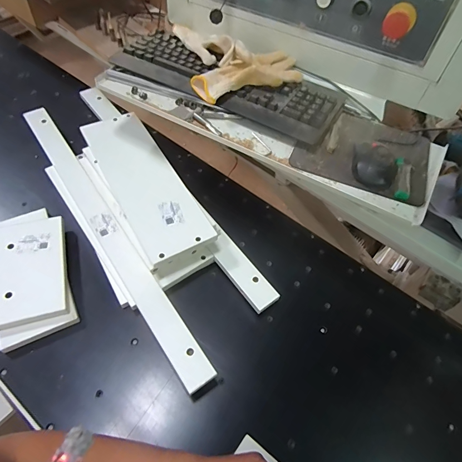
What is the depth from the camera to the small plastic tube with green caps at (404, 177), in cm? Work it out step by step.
Opposite edges: (404, 159), (401, 201)
Real size across the view ≈ 6.8 cm
Size in pixels = √((404 − 401)² + (201 − 159)²) = 42 px
Focal length ≈ 340 px
Depth = focal length × real size / size in pixels = 340 × 6.8 / 42 = 55.0 cm
